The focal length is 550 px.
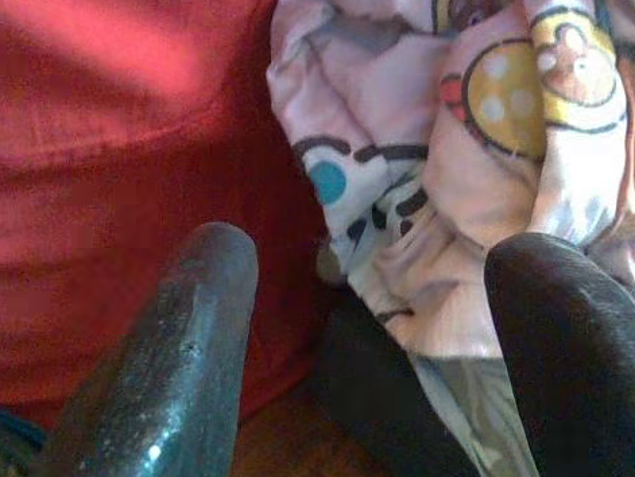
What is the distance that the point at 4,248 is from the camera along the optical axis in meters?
0.315

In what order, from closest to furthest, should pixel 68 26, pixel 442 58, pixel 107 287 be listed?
pixel 68 26, pixel 442 58, pixel 107 287

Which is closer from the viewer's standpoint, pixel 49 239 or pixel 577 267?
pixel 577 267

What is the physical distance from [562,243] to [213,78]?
279mm

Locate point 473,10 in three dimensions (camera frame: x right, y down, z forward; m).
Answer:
(0.099, -0.146, 0.339)

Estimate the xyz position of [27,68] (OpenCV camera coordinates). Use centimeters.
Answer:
(-12.1, -7.1, 22.6)

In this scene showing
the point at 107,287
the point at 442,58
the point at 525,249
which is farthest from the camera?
the point at 107,287

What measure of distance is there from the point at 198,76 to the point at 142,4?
6.8 centimetres

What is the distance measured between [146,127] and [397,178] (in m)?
0.152

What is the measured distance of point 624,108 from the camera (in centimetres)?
27.7

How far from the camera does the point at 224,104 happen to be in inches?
13.94

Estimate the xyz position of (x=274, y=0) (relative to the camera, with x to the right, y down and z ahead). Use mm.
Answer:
(-28, -152, 342)

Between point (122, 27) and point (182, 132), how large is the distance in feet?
0.305

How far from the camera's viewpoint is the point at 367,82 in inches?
13.23

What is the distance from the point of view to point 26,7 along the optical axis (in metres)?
0.204

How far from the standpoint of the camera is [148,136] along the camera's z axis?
0.312 meters

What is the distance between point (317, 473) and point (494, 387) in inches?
13.40

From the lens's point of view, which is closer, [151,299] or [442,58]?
[151,299]

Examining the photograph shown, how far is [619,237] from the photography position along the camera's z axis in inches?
11.24

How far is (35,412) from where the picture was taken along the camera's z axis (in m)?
0.436

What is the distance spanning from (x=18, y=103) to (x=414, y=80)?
21.5 centimetres

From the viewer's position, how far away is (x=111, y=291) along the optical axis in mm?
404

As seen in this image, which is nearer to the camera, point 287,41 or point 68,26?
point 68,26
